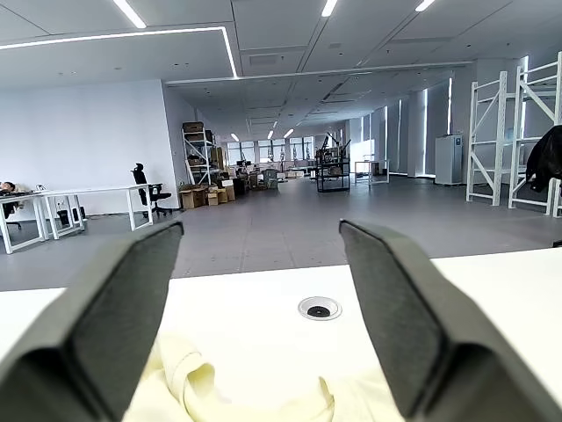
Pixel (523, 317) is how far from the camera? I need it in centimetres.
Roughly 34.5 centimetres.
Pixel (327, 354) is how far from the camera? I need it in centimetres.
Roughly 30.2 centimetres.
Pixel (227, 342) is how far from the camera? I need it in centimetres.
Roughly 33.6 centimetres.
Pixel (310, 271) is how far from the camera? I need it in centimetres.
Roughly 54.7 centimetres.
